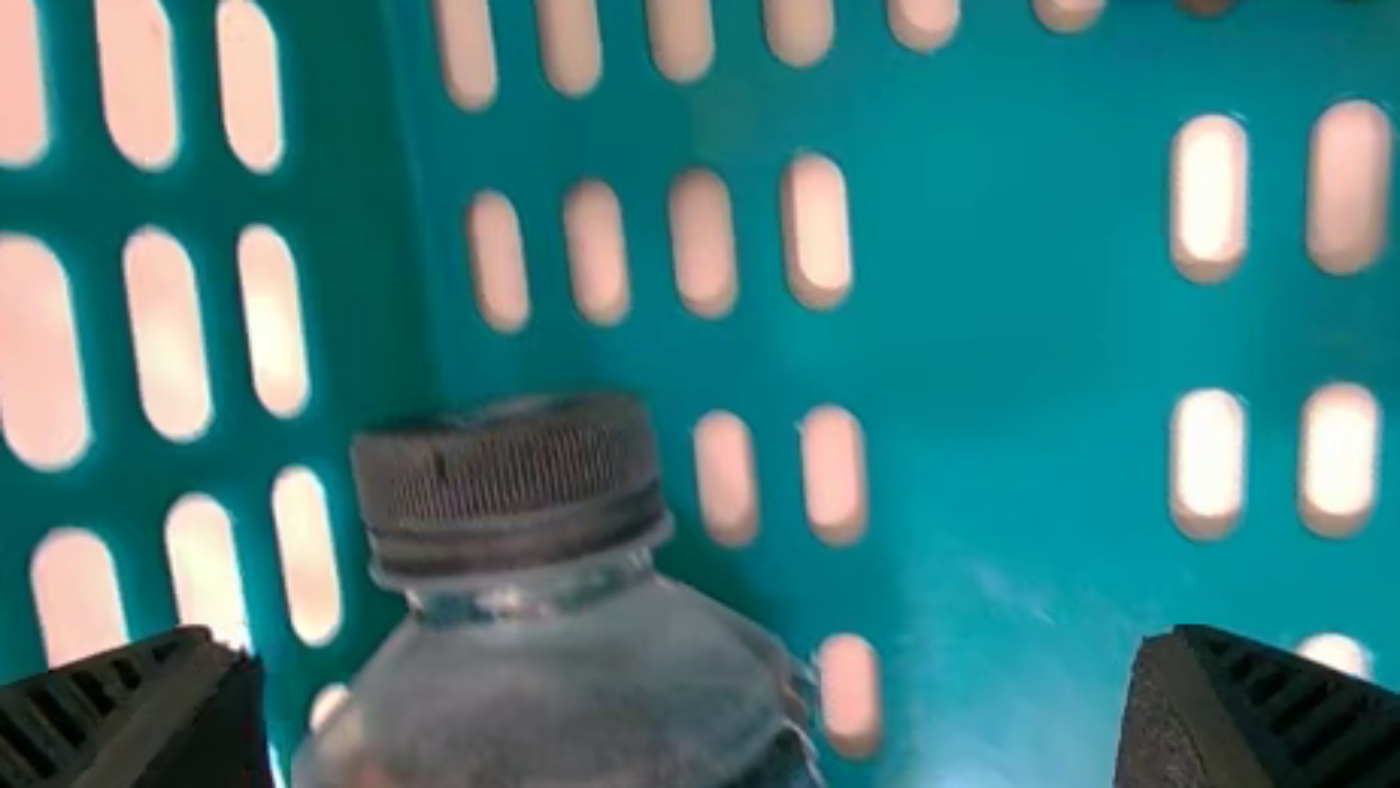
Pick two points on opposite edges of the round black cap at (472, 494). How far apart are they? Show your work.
Physical size ≈ 3.9 cm
Opposite edges: (362, 517), (656, 458)
Size in the image = √((656 - 362)² + (517 - 458)²) = 300 px
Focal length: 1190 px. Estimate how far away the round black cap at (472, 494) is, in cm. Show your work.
Depth = focal length · physical size / size in the image = 1190 · 3.9 / 300 = 15.5 cm
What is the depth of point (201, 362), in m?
0.16
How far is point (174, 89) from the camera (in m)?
0.15
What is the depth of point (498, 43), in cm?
18.2
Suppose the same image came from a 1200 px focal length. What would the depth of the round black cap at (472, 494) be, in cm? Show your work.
Depth = focal length · physical size / size in the image = 1200 · 3.9 / 300 = 15.6 cm
